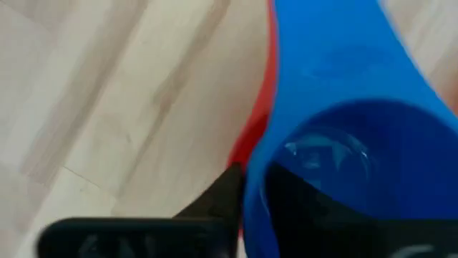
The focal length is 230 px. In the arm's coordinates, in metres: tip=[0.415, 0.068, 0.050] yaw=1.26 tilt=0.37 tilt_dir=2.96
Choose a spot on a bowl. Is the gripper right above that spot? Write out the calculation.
Bowl: at (320, 154)
Where the gripper would land: (252, 170)
Error right in the picture ≈ 0.044 m
Error up in the picture ≈ 0.004 m
Picture right, in the arm's axes = (cos(yaw), sin(yaw)) = (cos(1.26), sin(1.26)) = (0.306, 0.952)
Picture up, in the arm's axes = (-sin(yaw), cos(yaw)) = (-0.952, 0.306)
Move = error right × picture right + error up × picture up = 0.044 × (0.306, 0.952) + 0.004 × (-0.952, 0.306) = (0.010, 0.043) m
New position = tip + move = (0.415, 0.068) + (0.010, 0.043) = (0.425, 0.111) m
Distance to move = √(0.010² + 0.043²) = 0.044 m
Lined up (within 0.02 m)? 0.044 ≥ 0.02, so no
